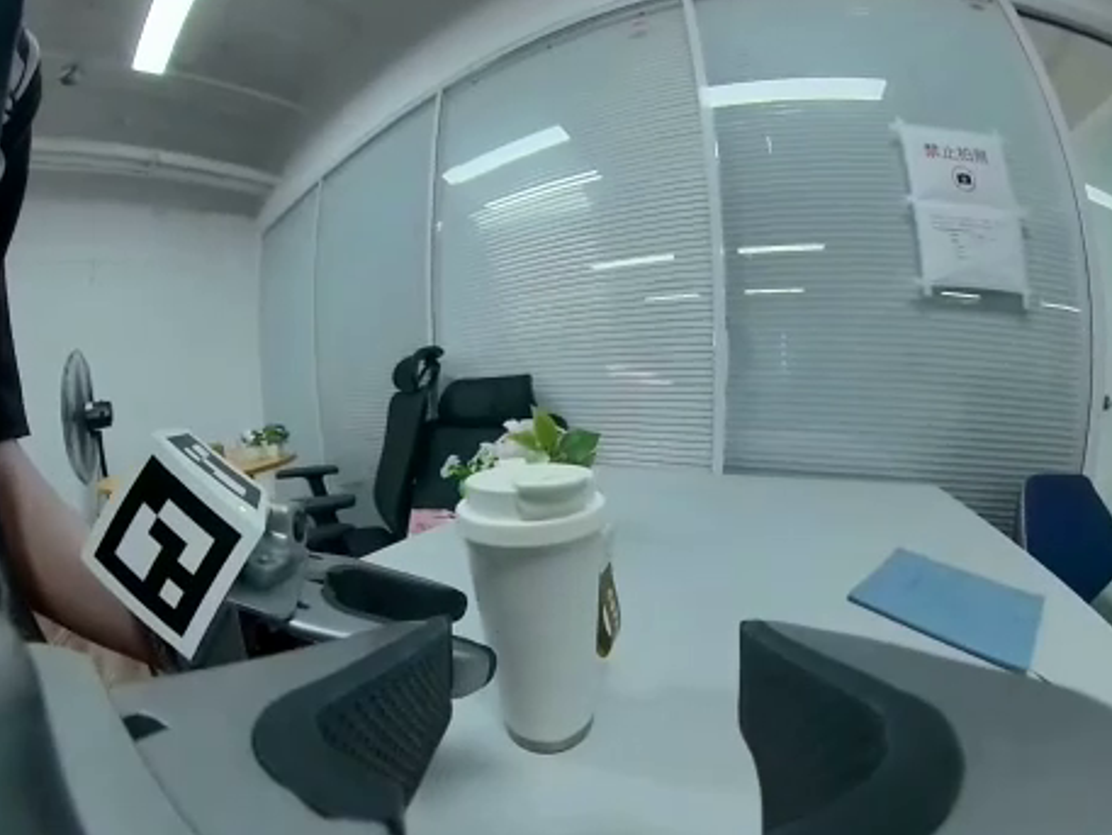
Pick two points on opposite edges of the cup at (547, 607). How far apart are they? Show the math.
True span ≈ 7.0 cm
Opposite edges: (480, 607), (599, 607)
Span in pixels = 599 - 480 = 119 px
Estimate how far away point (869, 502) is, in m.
0.674
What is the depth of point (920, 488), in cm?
72.3
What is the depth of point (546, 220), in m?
1.123
